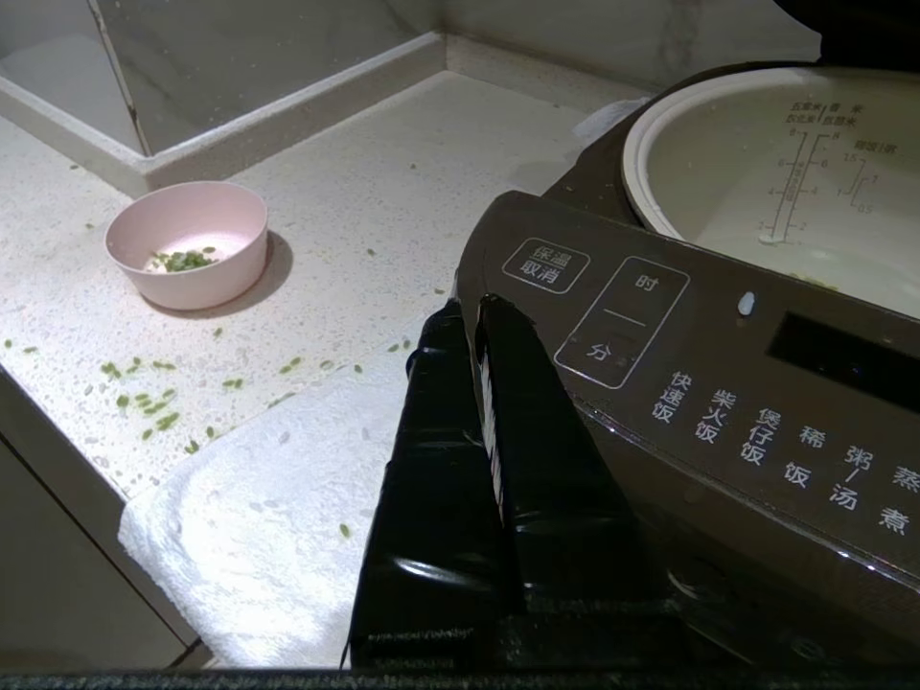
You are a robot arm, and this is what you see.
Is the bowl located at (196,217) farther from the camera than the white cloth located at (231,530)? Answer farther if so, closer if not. farther
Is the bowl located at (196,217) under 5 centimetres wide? Nope
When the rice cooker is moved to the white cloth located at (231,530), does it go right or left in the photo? left
